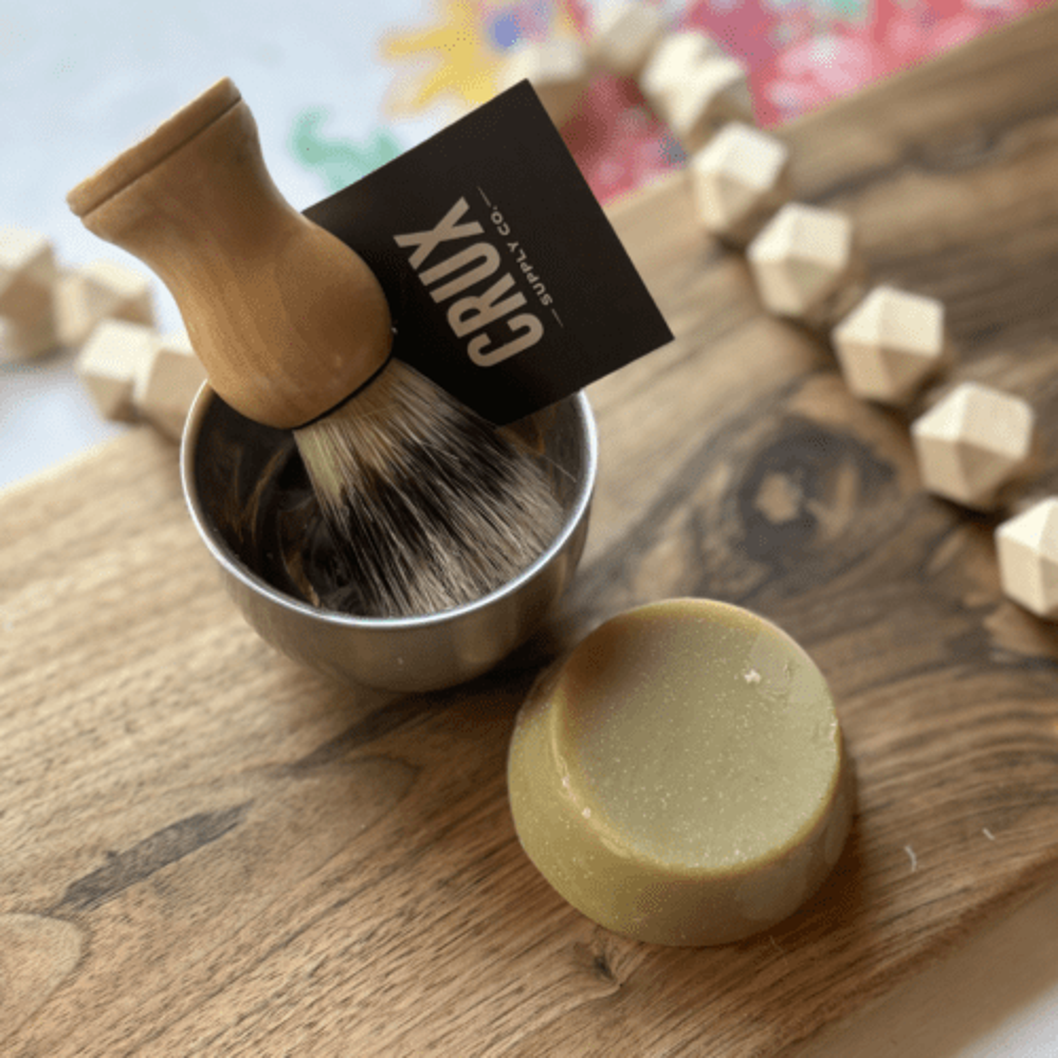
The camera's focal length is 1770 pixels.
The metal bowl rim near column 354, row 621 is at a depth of 32.2 cm.
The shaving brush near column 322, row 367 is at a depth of 32.6 cm.
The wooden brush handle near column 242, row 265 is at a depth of 31.5 cm.
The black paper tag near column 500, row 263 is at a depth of 33.9 cm.
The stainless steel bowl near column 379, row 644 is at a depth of 32.7 cm.
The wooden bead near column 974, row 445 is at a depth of 39.7 cm.
